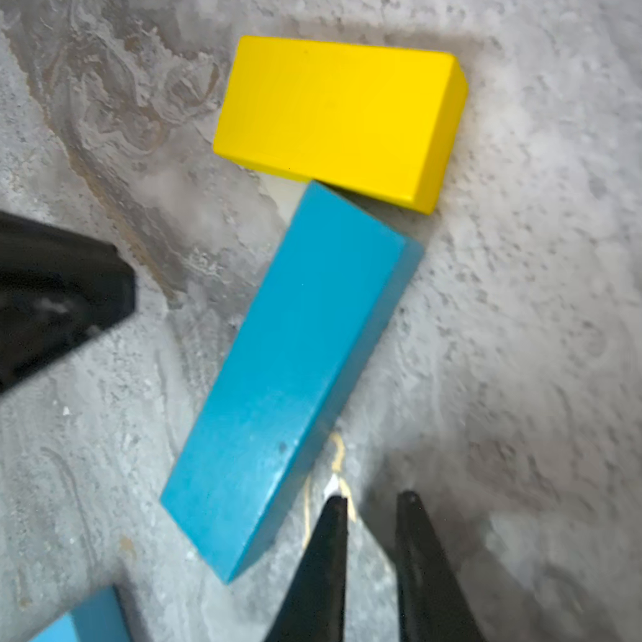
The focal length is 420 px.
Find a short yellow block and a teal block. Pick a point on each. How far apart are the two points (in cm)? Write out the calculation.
Short yellow block: pixel (344, 114), depth ≈ 9.3 cm
Teal block: pixel (344, 264), depth ≈ 9.0 cm
Difference across the image ≈ 3.1 cm
Depth difference = 9.3 - 9.0 = 0.3 cm
Distance = sqrt(difference across the image^2 + depth difference^2) = sqrt(3.1^2 + 0.3^2) = 3.1 cm
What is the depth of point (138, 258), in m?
0.141
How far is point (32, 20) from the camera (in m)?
0.179
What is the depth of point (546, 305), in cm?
8.8
